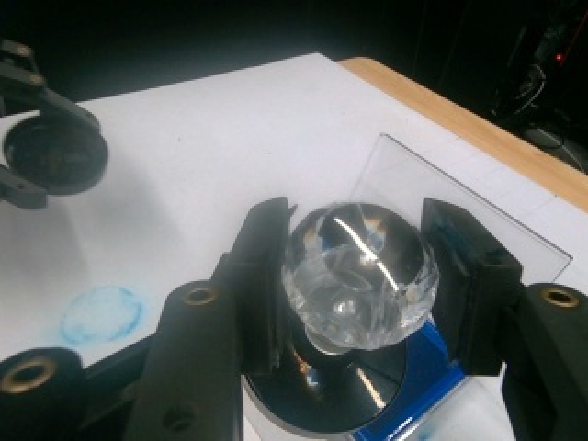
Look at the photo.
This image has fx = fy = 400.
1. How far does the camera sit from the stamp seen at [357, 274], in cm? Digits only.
9
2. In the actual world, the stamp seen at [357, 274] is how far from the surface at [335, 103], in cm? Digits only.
44
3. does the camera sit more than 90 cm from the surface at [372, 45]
yes
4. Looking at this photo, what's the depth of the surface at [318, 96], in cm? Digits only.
50
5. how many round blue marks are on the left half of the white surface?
just one
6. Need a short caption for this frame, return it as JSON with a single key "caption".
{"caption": "Black gripper jaws around a clear faceted knob above a white work surface"}
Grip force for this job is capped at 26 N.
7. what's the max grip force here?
26 N
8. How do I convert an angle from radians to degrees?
Multiply the radians by 180 and divide by pi.
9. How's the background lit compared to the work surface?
The background is very dark, while the work surface is much brighter.
